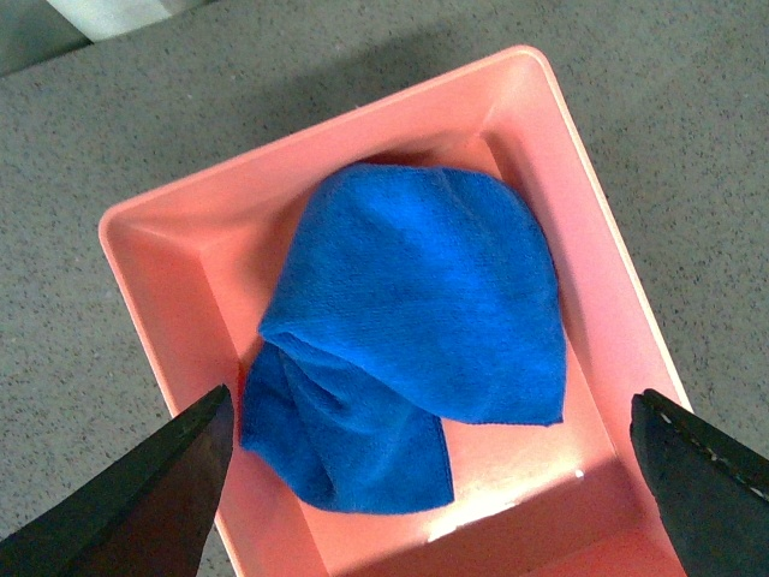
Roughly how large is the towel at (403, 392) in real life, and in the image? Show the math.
Real size ≈ 22.2 cm
Edge pixels: (398, 513), (414, 168)
Size in pixels = √((414 − 398)² + (513 − 168)²) = 345 px
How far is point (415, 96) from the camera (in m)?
0.25
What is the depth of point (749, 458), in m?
0.08
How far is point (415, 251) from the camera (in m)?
0.28
